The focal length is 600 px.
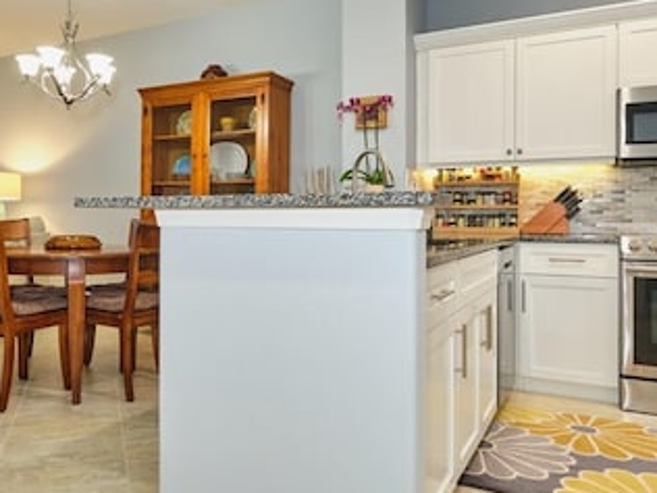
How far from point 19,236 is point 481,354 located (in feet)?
7.60

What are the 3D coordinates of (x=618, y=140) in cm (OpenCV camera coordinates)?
(153, -59, 341)

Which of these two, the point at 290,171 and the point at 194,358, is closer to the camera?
the point at 194,358

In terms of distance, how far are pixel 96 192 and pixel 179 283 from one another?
4.12m

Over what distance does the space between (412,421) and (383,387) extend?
0.32 feet

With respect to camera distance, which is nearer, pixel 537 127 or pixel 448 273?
pixel 448 273

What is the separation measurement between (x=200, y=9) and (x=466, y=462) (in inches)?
153

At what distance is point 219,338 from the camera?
1.68 metres

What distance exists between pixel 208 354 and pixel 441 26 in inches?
121

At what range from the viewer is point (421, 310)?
1.48m

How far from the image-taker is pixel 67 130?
5.51 m

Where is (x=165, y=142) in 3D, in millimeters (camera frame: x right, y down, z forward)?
(-1321, -839, 4616)

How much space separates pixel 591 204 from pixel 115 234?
3.80 metres

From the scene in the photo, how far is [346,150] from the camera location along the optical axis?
3791 millimetres

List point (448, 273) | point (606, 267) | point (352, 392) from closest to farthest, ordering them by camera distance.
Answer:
point (352, 392) → point (448, 273) → point (606, 267)

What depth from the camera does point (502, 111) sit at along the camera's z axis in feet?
12.0

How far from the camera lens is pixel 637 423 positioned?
10.2ft

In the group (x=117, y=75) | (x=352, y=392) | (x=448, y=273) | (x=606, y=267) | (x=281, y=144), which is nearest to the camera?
(x=352, y=392)

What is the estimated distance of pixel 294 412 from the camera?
5.28ft

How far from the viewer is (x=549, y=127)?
11.7 ft

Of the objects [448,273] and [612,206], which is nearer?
[448,273]

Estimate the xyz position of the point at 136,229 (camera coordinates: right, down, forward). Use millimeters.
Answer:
(-1023, -91, 3058)

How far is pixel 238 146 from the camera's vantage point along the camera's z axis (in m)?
4.36
